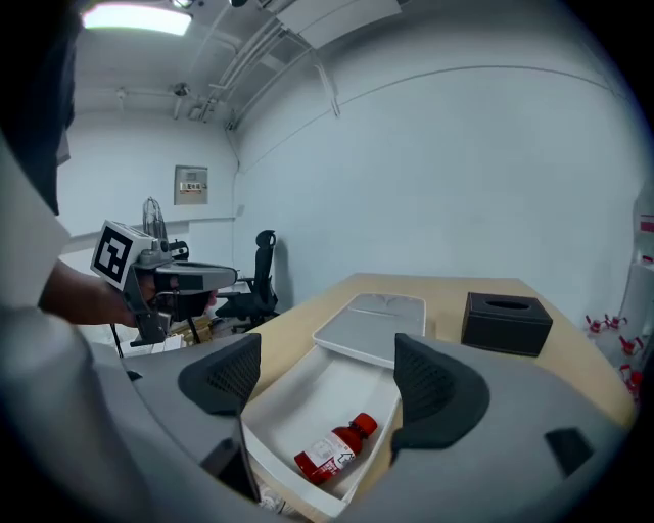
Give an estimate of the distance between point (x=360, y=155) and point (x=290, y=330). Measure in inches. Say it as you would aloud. forty-five inches
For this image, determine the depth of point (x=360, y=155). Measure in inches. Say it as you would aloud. thirty-eight inches
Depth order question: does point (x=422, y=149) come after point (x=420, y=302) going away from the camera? yes
